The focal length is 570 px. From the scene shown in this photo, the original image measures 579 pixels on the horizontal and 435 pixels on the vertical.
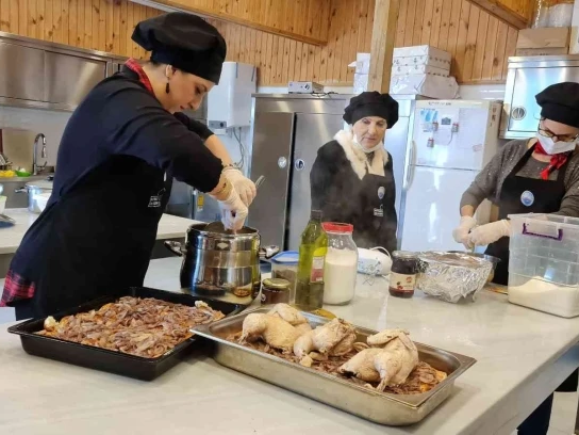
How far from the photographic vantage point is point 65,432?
87 cm

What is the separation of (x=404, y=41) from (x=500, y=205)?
309 cm

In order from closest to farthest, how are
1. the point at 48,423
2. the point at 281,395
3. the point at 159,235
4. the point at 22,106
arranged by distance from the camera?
the point at 48,423, the point at 281,395, the point at 159,235, the point at 22,106

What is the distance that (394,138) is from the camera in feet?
15.3

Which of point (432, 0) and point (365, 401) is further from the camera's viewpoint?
point (432, 0)

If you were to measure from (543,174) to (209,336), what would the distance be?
6.51 feet

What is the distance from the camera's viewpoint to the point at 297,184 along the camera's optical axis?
5306 millimetres

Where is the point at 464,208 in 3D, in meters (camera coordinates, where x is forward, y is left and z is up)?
(2.61, -0.78, 0.04)

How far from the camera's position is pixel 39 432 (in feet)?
2.84

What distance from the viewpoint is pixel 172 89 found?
1.45 m

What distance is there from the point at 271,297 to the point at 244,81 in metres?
5.07

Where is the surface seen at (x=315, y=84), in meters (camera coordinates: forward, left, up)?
(5.25, -0.24, 1.21)

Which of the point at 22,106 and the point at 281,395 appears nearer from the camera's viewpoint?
the point at 281,395

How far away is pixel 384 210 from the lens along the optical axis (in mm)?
2956

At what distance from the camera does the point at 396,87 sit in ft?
15.7

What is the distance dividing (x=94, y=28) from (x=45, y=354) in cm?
551

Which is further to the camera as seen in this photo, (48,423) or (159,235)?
(159,235)

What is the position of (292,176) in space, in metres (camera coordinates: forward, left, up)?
(5.34, -0.02, 0.38)

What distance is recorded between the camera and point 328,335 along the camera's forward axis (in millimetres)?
1144

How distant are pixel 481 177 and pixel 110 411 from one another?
7.43 feet

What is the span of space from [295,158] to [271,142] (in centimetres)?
30

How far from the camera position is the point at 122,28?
6.21 metres

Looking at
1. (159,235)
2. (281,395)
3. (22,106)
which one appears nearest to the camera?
(281,395)
